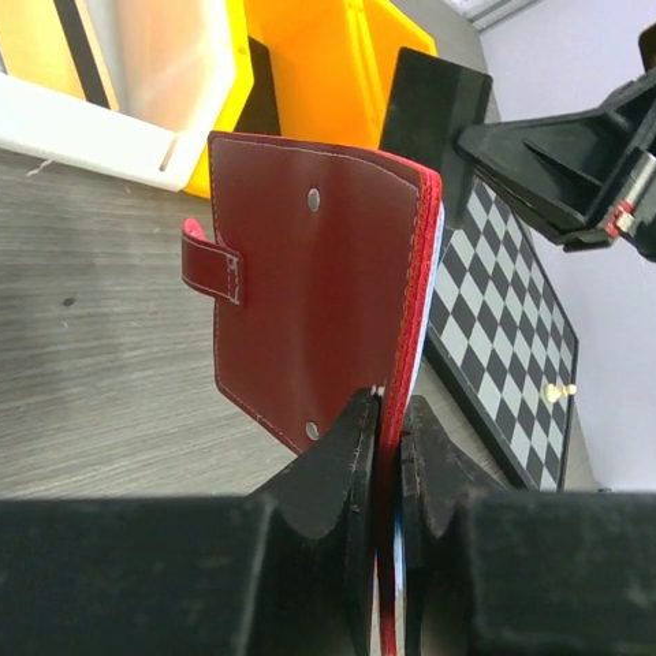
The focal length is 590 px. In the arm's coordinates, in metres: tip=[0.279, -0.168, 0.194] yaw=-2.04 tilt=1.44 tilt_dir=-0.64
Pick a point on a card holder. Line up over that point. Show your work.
Card holder: pixel (316, 293)
Where the gripper would land: (44, 495)
Error right in the image ~ -0.016 m, ignoring height (the point only appears right of the landing spot because of the viewpoint)
Error up in the image ~ 0.028 m
Image right, in the arm's axes = (cos(yaw), sin(yaw)) = (cos(-2.04), sin(-2.04)) = (-0.452, -0.892)
Image up, in the arm's axes = (-sin(yaw), cos(yaw)) = (0.892, -0.452)
Move = error right * image right + error up * image up = -0.016 * (-0.452, -0.892) + 0.028 * (0.892, -0.452) = (0.032, 0.002) m
Target = tip + move = (0.279, -0.168) + (0.032, 0.002) = (0.311, -0.166) m
Distance to move = sqrt(0.032**2 + 0.002**2) = 0.032 m
Lined up before moving (within 0.02 m)? 0.032 >= 0.02, so no
